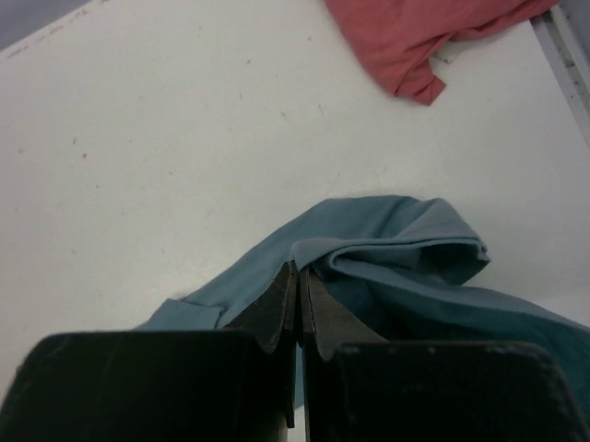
**Find the depth of pixel 488,406. Give it in mm.**
30 millimeters

**How far from the camera would you say pixel 434,16 is in mm?**
339 millimeters

**distance from pixel 327,104 to pixel 69,121 in mm?**
349 millimeters

**is pixel 90,253 further away than 220 millimeters from cam
(yes/no)**
Yes

**Along the viewing direction, how far away is pixel 327,104 in mm?**
398 millimeters

**Distance from camera to pixel 69,121: does it exceed 200 millimeters? (yes/no)**
Yes

**Could you check if pixel 86,229 is closer to the camera than 200 millimeters? (yes/no)**
No

